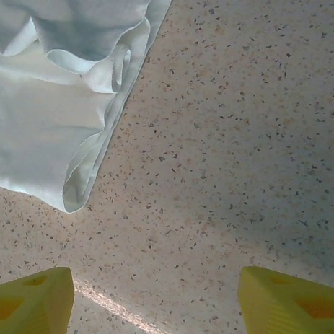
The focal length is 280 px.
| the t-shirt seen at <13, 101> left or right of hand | left |
